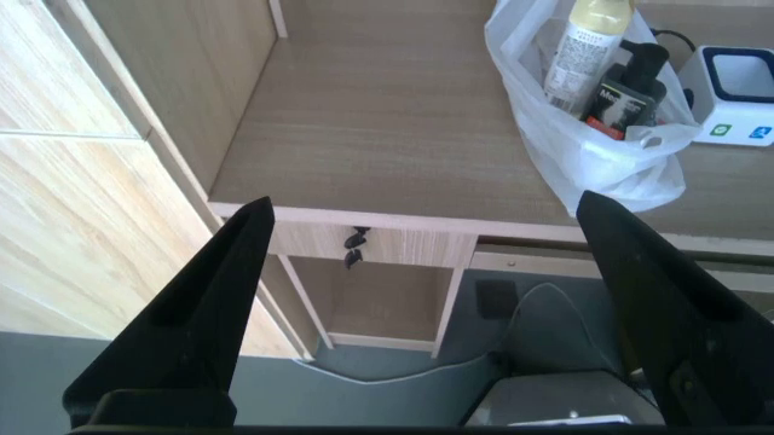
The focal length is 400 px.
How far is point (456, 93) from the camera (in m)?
0.562
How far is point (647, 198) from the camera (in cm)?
39.8
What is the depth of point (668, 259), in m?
0.095
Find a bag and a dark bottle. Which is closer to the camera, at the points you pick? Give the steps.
Bag: at (627, 169), depth: about 37.5 cm
Dark bottle: at (630, 92), depth: about 41.6 cm
Compare the depths: 37.5 < 41.6
Answer: bag
